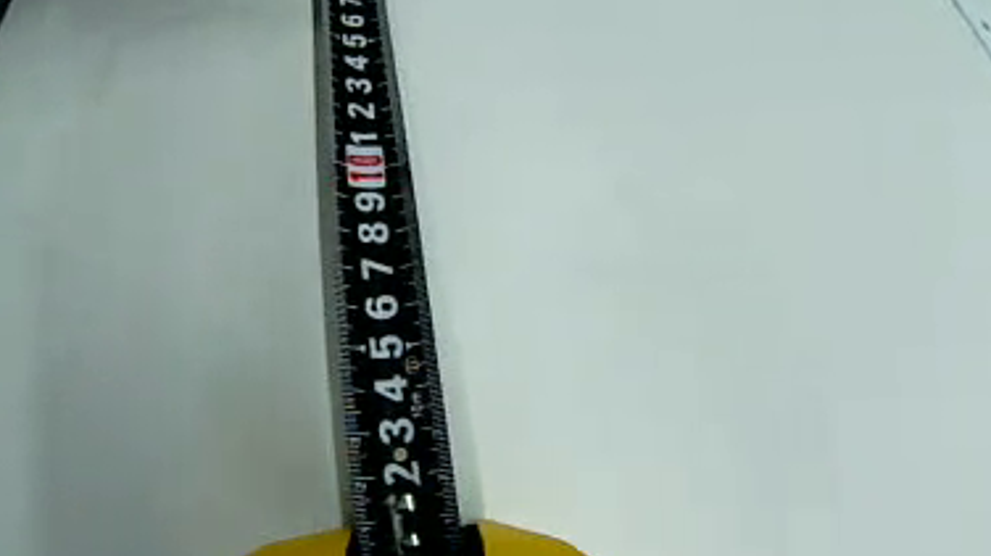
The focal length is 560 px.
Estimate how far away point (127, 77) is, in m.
0.182
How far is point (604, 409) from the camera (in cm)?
13.7
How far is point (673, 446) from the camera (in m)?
0.132
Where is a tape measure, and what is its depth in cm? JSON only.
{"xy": [388, 391], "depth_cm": 11.7}
